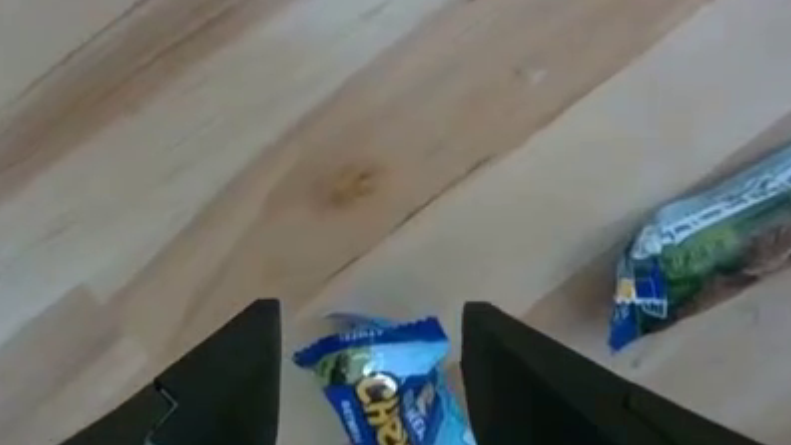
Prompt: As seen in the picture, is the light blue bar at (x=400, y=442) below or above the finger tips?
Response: In the picture, the light blue bar at (x=400, y=442) is below the finger tips.

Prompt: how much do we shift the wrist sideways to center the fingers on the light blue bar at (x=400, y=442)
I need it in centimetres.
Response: Estimate: 1.2 cm right.

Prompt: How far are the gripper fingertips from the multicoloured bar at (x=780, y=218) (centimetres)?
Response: About 13.2 cm from the multicoloured bar at (x=780, y=218).

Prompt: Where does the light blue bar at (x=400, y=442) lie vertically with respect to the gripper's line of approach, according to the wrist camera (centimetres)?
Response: Should be 5.6 cm down.

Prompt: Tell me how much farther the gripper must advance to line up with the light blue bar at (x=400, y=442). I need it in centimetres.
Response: Something like 4.0 cm.

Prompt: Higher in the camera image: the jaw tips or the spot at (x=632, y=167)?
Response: The spot at (x=632, y=167) is higher in the camera image.

